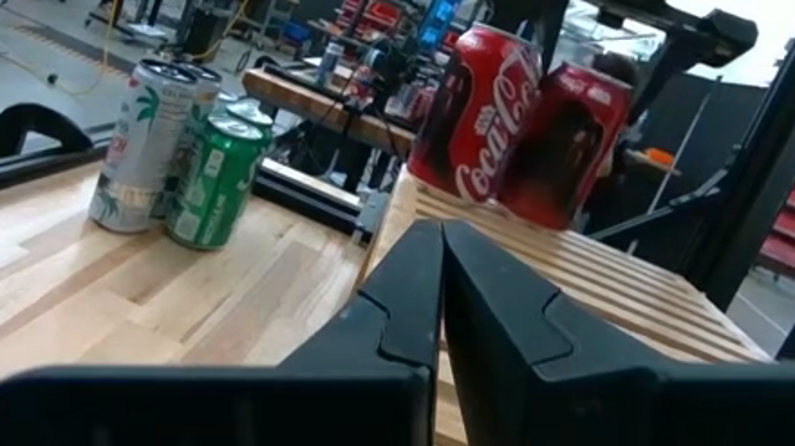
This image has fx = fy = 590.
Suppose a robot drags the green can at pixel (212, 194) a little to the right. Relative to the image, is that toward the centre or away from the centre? toward the centre
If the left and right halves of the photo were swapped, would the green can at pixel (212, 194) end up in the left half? no
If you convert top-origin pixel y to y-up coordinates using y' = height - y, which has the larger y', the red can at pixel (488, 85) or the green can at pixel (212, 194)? the red can
